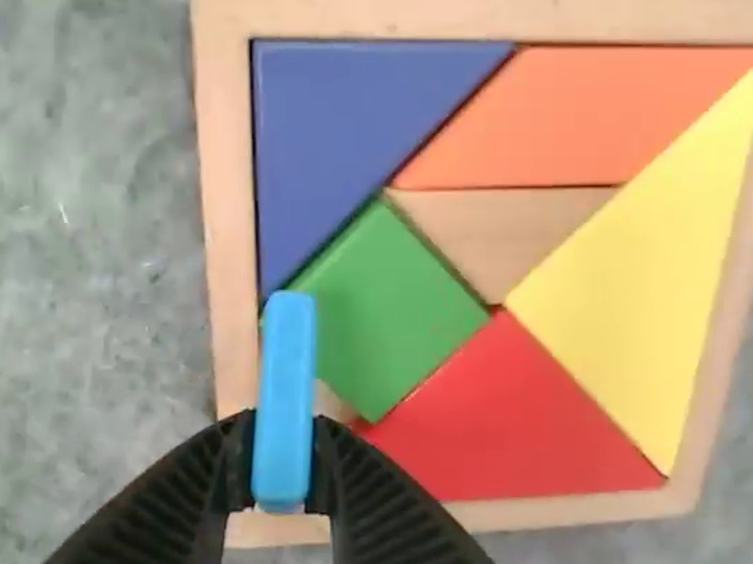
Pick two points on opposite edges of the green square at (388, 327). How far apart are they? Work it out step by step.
True size: about 3.7 cm
Endpoints: (321, 254), (431, 373)
Apparent size = sqrt((431 - 321)^2 + (373 - 254)^2) = 162 px
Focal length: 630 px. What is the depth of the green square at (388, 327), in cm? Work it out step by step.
Distance = focal length * true size / apparent size = 630 * 3.7 / 162 = 14.4 cm
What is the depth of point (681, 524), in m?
0.183
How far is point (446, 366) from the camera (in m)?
0.143
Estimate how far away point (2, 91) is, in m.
0.122
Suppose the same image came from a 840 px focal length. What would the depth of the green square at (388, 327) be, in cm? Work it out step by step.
Distance = focal length * true size / apparent size = 840 * 3.7 / 162 = 19.2 cm
